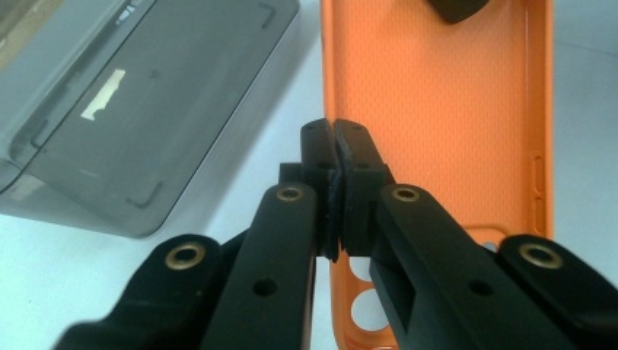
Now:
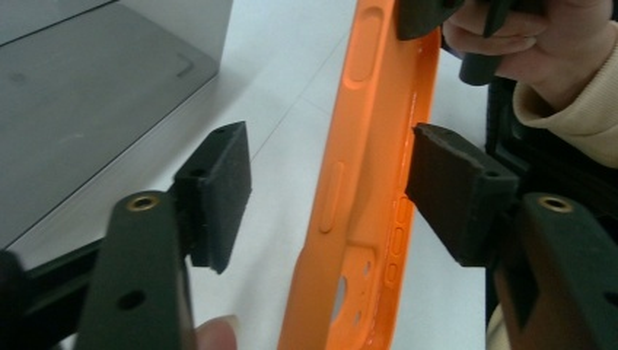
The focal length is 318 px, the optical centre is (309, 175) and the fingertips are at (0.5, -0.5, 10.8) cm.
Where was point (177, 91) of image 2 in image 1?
[265, 43]
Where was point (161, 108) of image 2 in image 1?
[256, 64]
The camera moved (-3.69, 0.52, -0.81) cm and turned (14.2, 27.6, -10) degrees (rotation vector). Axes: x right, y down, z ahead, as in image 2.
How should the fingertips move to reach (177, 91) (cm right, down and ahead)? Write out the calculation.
In image 1: (265, 43)
Lens distortion: small
Without the rotation = (265, 43) rotated by (-14.2, -27.6, 10) degrees = (116, 93)
Disparity in x = 116 - 177 = -61 px
Pixels from centre = 116 - 309 = -193 px
Depth = (focal length · move right - pixels from centre · move ahead) / disparity = (318 · (-3.69) - (-193) · (-0.81)) / (-61) = (-1173.42 - 156.33) / (-61) = -1329.75 / (-61) = 21.8 cm
Right of the camera = (x - centre x) · depth / focal length = (177 - 309) · 21.8 / 318 = -9.0 cm
Down from the camera = (y - centre y) · depth / focal length = (91 - 175) · 21.8 / 318 = -5.8 cm
Offset = (right, down, depth) - fingertips = (-9.0, -5.8, 21.8) - (0.5, -0.5, 10.8) = (-9.5, -5.3, 11.0) cm
Between the fingers? no
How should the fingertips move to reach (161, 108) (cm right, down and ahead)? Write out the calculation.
In image 1: (256, 64)
Lens distortion: small
Without the rotation = (256, 64) rotated by (-14.2, -27.6, 10) degrees = (98, 111)
Disparity in x = 98 - 161 = -63 px
Pixels from centre = 98 - 309 = -211 px
Depth = (focal length · move right - pixels from centre · move ahead) / disparity = (318 · (-3.69) - (-211) · (-0.81)) / (-63) = (-1173.42 - 170.91) / (-63) = -1344.33 / (-63) = 21.3 cm
Right of the camera = (x - centre x) · depth / focal length = (161 - 309) · 21.3 / 318 = -9.9 cm
Down from the camera = (y - centre y) · depth / focal length = (108 - 175) · 21.3 / 318 = -4.5 cm
Offset = (right, down, depth) - fingertips = (-9.9, -4.5, 21.3) - (0.5, -0.5, 10.8) = (-10.4, -4.0, 10.5) cm
Between the fingers? no
